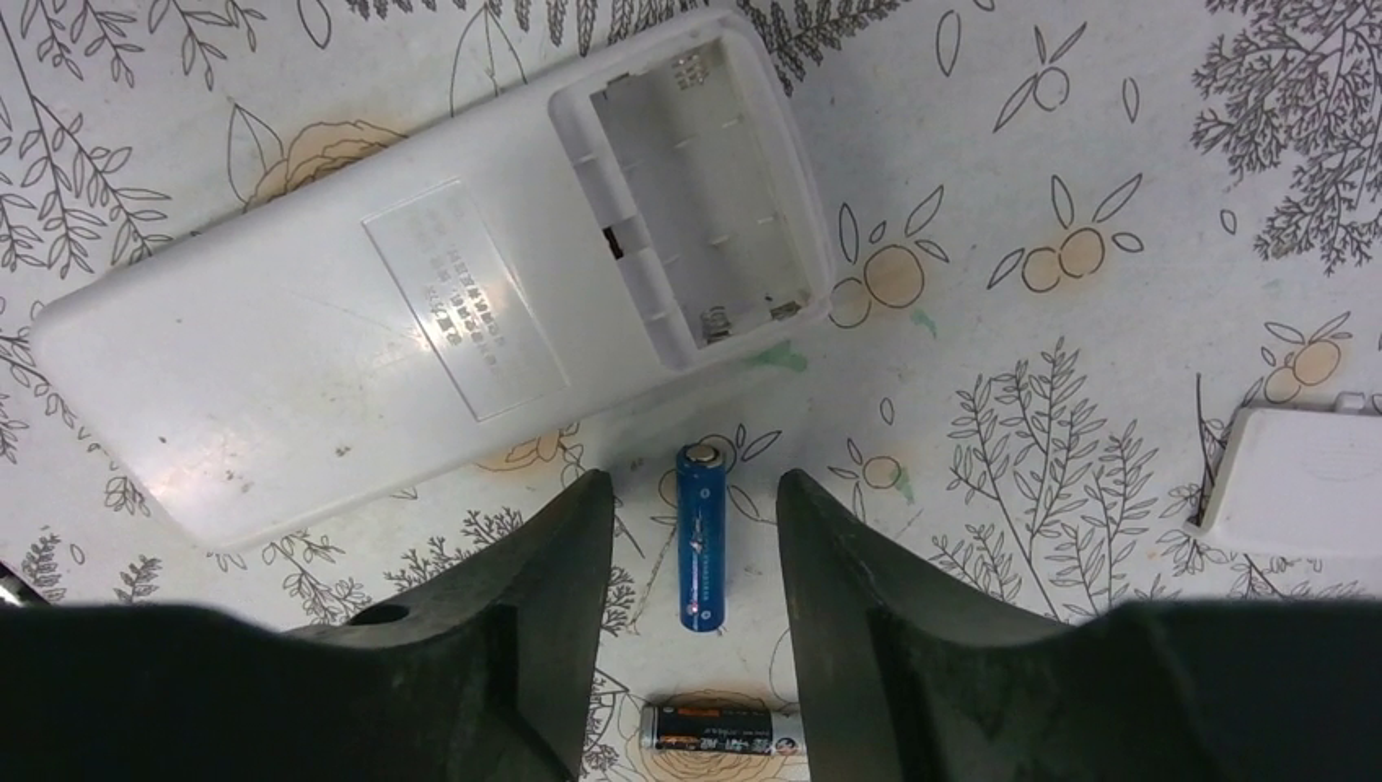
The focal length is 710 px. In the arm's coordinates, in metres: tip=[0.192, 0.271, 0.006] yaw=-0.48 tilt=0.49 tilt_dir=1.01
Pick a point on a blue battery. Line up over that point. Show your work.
Blue battery: pixel (698, 456)
Going straight down, the gripper lands at: (693, 485)
Error right in the image ≈ 0.001 m
Error up in the image ≈ 0.007 m
Image right, in the arm's axes = (cos(yaw), sin(yaw)) = (cos(-0.48), sin(-0.48)) = (0.887, -0.462)
Image up, in the arm's axes = (-sin(yaw), cos(yaw)) = (0.462, 0.887)
Move = error right · image right + error up · image up = 0.001 · (0.887, -0.462) + 0.007 · (0.462, 0.887) = (0.004, 0.006) m
New position = tip + move = (0.192, 0.271) + (0.004, 0.006) = (0.196, 0.277) m
Distance to move = √(0.004² + 0.006²) = 0.007 m
Lined up to begin with (within 0.02 m)? 0.007 < 0.02, so yes
